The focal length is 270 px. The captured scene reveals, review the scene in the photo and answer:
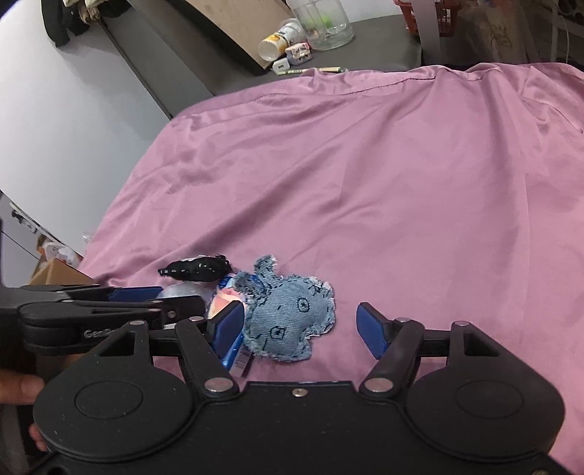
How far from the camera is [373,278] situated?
182mm

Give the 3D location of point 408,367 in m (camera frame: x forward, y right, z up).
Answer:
(0.063, 0.029, -0.034)

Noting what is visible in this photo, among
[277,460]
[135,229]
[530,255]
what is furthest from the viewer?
[135,229]

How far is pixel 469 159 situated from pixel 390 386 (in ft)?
0.693

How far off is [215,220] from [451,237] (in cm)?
22.2

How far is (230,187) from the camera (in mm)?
296

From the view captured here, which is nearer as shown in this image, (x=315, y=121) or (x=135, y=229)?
(x=315, y=121)

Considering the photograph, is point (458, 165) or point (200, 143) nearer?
point (458, 165)

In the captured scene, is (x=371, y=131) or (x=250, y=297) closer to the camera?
(x=250, y=297)

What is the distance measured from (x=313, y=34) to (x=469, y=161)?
0.569 metres

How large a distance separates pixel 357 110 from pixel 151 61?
136.8 centimetres

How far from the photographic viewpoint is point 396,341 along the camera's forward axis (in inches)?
3.09

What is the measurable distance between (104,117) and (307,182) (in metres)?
1.435

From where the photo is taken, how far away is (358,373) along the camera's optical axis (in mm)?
150

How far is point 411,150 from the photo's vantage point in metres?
0.221

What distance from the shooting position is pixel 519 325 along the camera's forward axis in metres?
0.110

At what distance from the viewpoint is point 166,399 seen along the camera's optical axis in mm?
47

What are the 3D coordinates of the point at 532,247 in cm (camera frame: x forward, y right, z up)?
(13.6, 15.9, -0.4)

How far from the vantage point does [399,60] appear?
398 millimetres

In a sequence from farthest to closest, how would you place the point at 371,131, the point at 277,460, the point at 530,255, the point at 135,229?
the point at 135,229, the point at 371,131, the point at 530,255, the point at 277,460

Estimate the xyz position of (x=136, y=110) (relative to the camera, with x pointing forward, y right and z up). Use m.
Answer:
(1.203, -0.918, 0.734)

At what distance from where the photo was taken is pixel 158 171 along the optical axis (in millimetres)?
379

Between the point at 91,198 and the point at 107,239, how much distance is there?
106.8 centimetres
